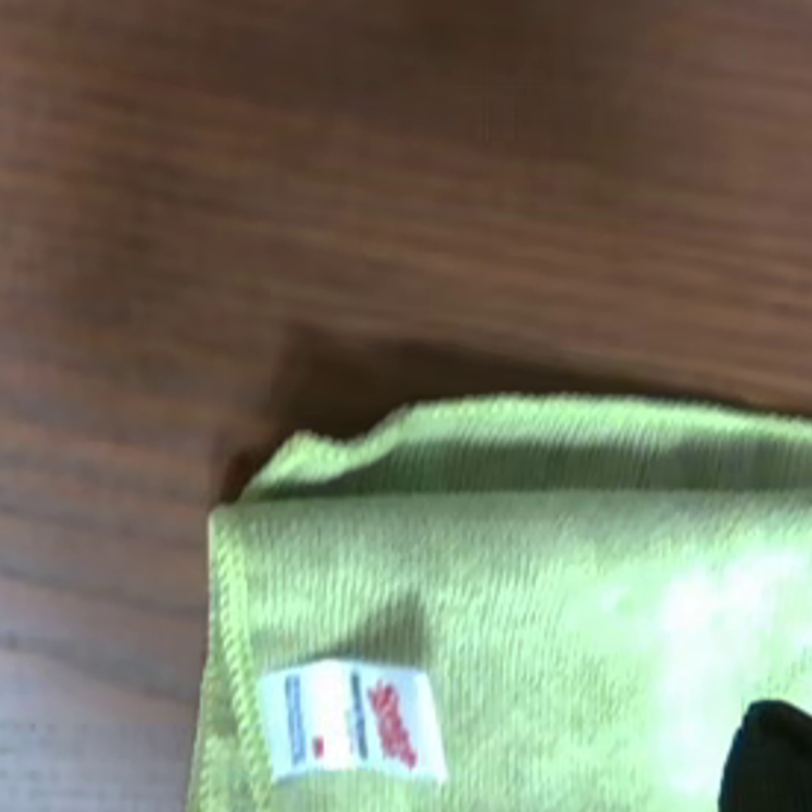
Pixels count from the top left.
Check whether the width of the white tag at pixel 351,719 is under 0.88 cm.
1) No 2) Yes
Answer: 1
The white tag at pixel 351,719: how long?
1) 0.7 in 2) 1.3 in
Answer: 2
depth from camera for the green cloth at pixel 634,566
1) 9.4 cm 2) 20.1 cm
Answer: 2
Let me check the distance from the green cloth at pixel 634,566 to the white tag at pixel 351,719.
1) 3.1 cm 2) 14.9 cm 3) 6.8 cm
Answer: 3
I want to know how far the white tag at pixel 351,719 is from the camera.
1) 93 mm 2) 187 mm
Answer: 2
